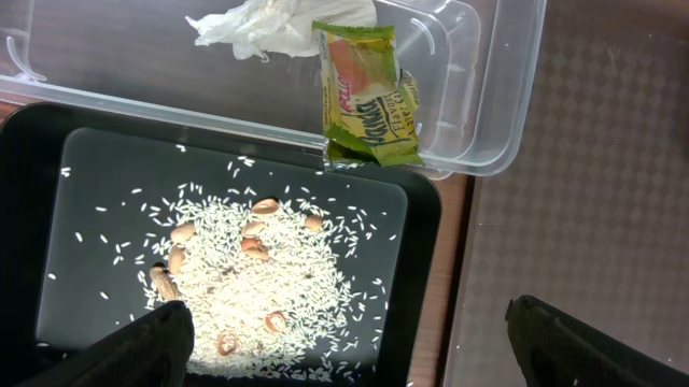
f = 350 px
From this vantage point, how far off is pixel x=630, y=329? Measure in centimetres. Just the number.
33.1
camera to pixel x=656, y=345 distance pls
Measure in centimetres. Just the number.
33.7
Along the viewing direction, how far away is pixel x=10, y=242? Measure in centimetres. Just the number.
21.5
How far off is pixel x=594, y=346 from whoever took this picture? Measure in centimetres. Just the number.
6.6
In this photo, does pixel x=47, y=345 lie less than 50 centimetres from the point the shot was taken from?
Yes.
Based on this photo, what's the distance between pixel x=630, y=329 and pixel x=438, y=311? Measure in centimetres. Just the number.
19.9
